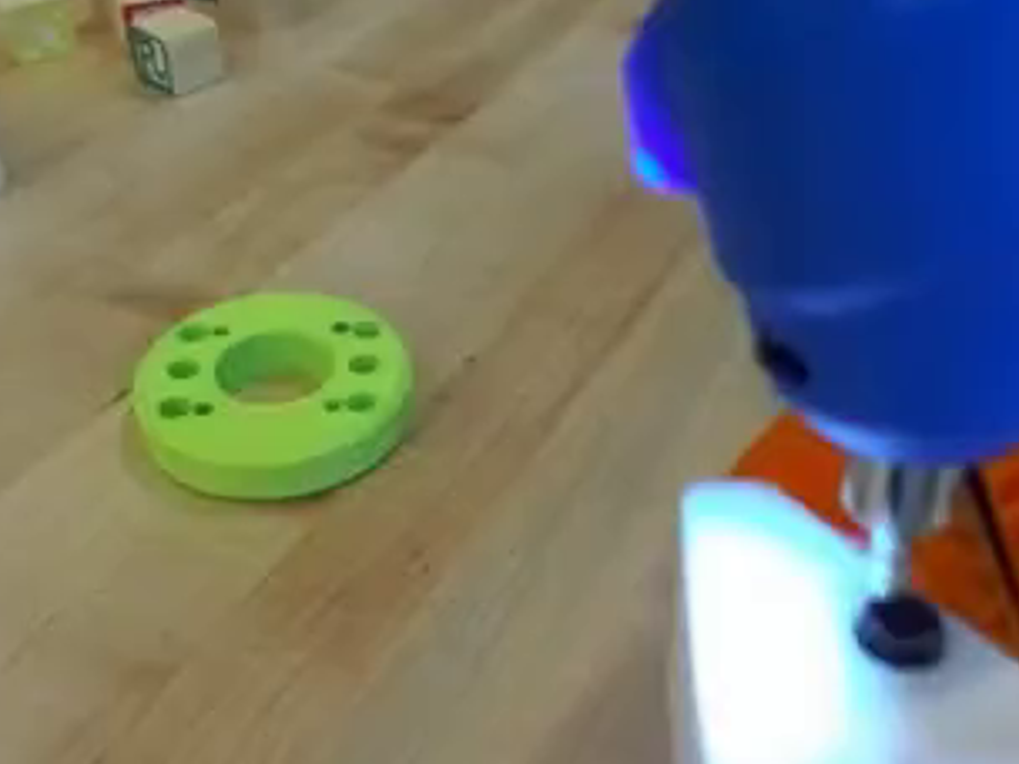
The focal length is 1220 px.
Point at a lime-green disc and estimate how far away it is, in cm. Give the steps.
Location: (276, 376)
Edge pixels: (132, 397), (410, 397)
Size in pixels = 410 - 132 = 278 px
Physical size ~ 8.6 cm
Distance from the camera = focal length * physical size / size in pixels = 1220 * 8.6 / 278 = 37.7 cm
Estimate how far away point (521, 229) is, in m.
0.511
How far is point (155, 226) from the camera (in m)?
0.494
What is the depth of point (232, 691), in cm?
32.5
